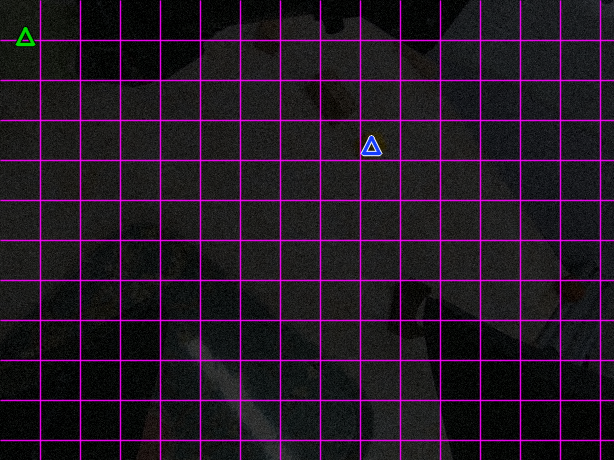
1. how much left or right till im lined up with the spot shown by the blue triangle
Probably 9.5 cm to the right.
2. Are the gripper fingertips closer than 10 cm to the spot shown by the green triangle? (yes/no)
No.
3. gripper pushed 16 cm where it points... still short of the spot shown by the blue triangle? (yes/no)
Yes.
